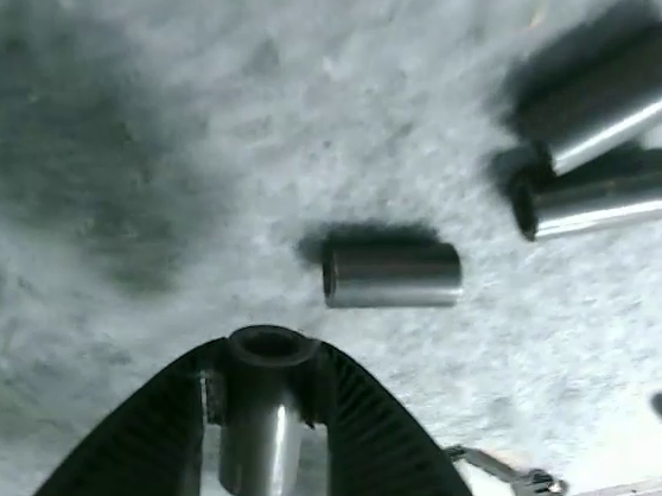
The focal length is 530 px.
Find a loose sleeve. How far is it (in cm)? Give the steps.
Position in the image: (392, 273)
Opposite edges: (323, 273), (462, 271)
Span in the image = √((462 - 323)² + (273 - 271)²) = 139 px
Actual span ≈ 3.5 cm
Depth = focal length × actual span / span in the image = 530 × 3.5 / 139 = 13.3 cm
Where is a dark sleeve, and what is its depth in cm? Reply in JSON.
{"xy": [256, 426], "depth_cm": 10.9}
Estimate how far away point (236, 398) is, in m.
0.109
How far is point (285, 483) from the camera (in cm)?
11.6
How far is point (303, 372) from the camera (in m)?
0.109
